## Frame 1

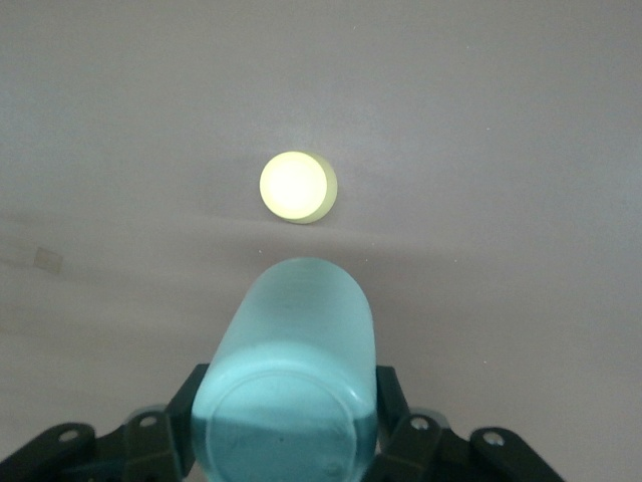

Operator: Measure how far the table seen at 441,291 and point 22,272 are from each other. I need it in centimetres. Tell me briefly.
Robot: Roughly 46cm.
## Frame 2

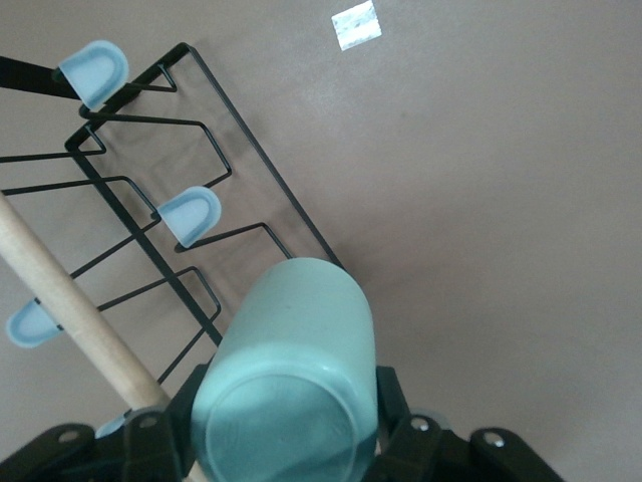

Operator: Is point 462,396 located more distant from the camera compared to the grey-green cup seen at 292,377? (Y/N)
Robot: Y
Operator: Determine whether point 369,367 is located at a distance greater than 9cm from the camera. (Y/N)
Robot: Y
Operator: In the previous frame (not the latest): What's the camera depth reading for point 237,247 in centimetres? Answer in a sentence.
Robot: The depth is 41cm.
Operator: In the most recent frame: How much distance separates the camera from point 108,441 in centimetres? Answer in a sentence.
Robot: It's roughly 11cm from the lens.
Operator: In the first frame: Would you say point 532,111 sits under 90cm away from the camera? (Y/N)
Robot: Y
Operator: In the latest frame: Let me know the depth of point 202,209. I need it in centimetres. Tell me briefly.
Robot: About 17cm.
